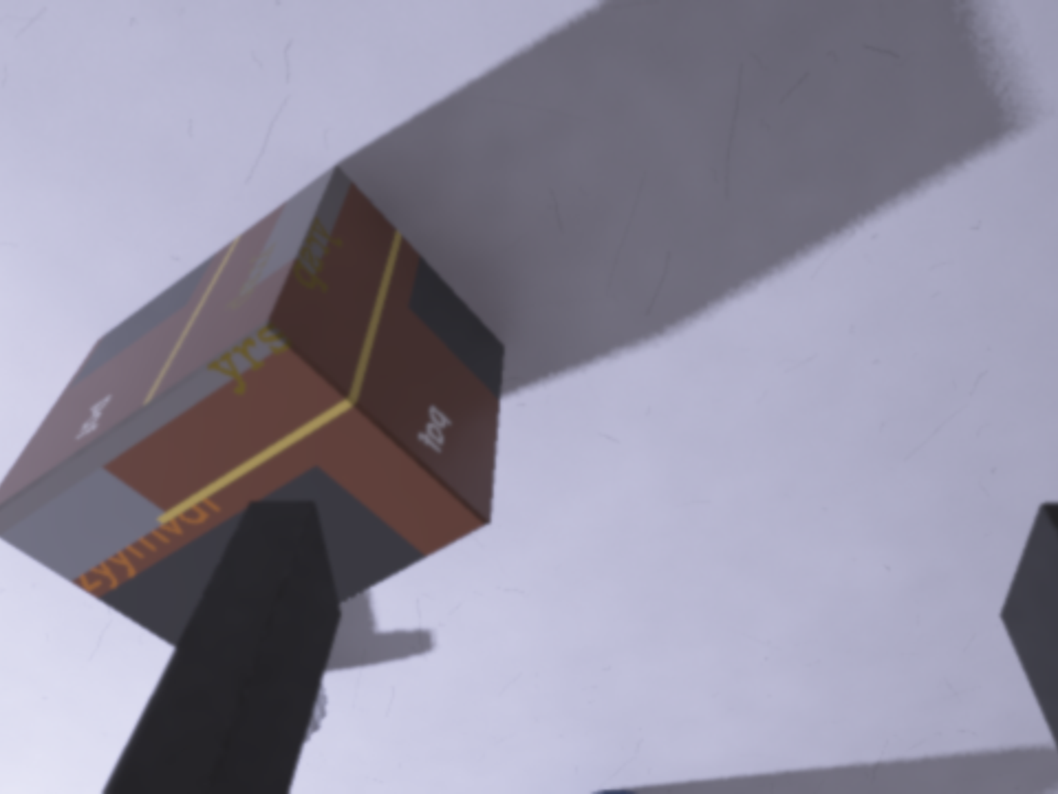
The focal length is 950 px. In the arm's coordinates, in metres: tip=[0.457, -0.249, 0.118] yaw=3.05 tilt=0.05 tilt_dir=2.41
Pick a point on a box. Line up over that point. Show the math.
Box: pixel (265, 411)
Where the gripper would land: (629, 211)
Gap right in the picture: about -0.067 m
Gap up in the picture: about -0.005 m
Picture right, in the arm's axes = (cos(yaw), sin(yaw)) = (cos(3.05), sin(3.05)) = (-0.996, 0.091)
Picture up, in the arm's axes = (-sin(yaw), cos(yaw)) = (-0.091, -0.996)
Move = gap right * picture right + gap up * picture up = -0.067 * (-0.996, 0.091) + (-0.005) * (-0.091, -0.996) = (0.067, -0.001) m
New position = tip + move = (0.457, -0.249) + (0.067, -0.001) = (0.524, -0.250) m
Length of the move = sqrt(0.067^2 + (-0.001)^2) = 0.067 m
Lined up to begin with (within 0.02 m)? 0.067 >= 0.02, so no
